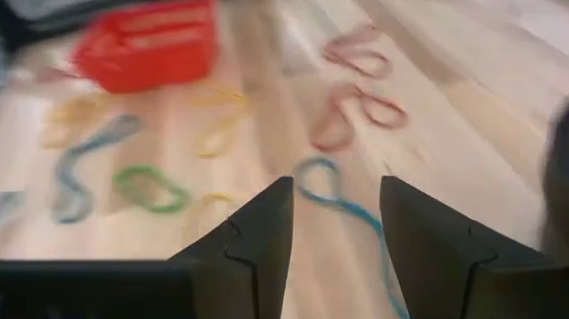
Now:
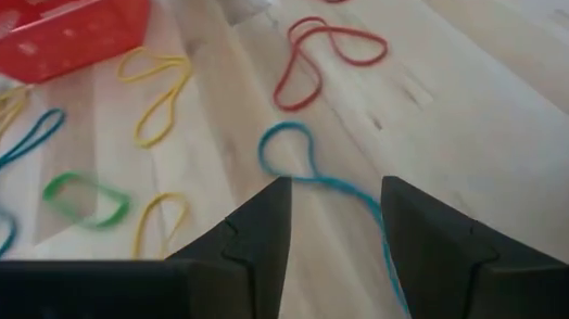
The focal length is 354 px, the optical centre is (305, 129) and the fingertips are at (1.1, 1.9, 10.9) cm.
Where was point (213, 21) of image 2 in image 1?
[268, 71]
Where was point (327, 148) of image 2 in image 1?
[349, 181]
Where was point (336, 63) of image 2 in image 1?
[363, 121]
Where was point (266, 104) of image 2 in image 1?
[305, 142]
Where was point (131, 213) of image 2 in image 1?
[188, 205]
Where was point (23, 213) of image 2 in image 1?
[95, 190]
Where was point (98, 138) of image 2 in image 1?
[165, 144]
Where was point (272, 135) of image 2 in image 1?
[307, 166]
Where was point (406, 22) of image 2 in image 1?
[422, 101]
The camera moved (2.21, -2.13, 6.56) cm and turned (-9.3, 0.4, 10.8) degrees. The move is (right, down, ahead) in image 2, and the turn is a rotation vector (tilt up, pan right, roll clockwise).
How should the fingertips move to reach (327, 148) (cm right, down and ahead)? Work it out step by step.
In image 1: (349, 181)
Lens distortion: small
Corrected for the turn = (349, 181) rotated by (9.3, -0.4, -10.8) degrees = (350, 115)
Disparity in y = 115 - 148 = -33 px
Pixels from centre = 115 - 129 = -14 px
Depth = (focal length * move down - pixels from centre * move ahead) / disparity = (354 * (-2.13) - (-14) * 6.56) / (-33) = (-754.02 - (-91.84)) / (-33) = -662.18 / (-33) = 20.1 cm
Right of the camera = (x - centre x) * depth / focal length = (327 - 305) * 20.1 / 354 = 1.2 cm
Down from the camera = (y - centre y) * depth / focal length = (148 - 129) * 20.1 / 354 = 1.1 cm
From the fingertips = (right, down, depth) - fingertips = (1.2, 1.1, 20.1) - (1.1, 1.9, 10.9) = (0.1, -0.8, 9.2) cm
Between the fingers? no
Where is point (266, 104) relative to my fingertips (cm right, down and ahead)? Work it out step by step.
In image 1: (305, 142)
Lens distortion: small
Corrected for the turn = (305, 142) rotated by (9.3, -0.4, -10.8) degrees = (300, 85)
Disparity in x = 300 - 266 = 34 px
Pixels from centre = 300 - 305 = -5 px
Depth = (focal length * move right - pixels from centre * move ahead) / disparity = (354 * 2.21 - (-5) * 6.56) / 34 = (782.34 - (-32.8)) / 34 = 815.14 / 34 = 24.0 cm
Right of the camera = (x - centre x) * depth / focal length = (266 - 305) * 24.0 / 354 = -2.6 cm
Down from the camera = (y - centre y) * depth / focal length = (104 - 129) * 24.0 / 354 = -1.7 cm
From the fingertips = (right, down, depth) - fingertips = (-2.6, -1.7, 24.0) - (1.1, 1.9, 10.9) = (-3.7, -3.6, 13.1) cm
Between the fingers? no
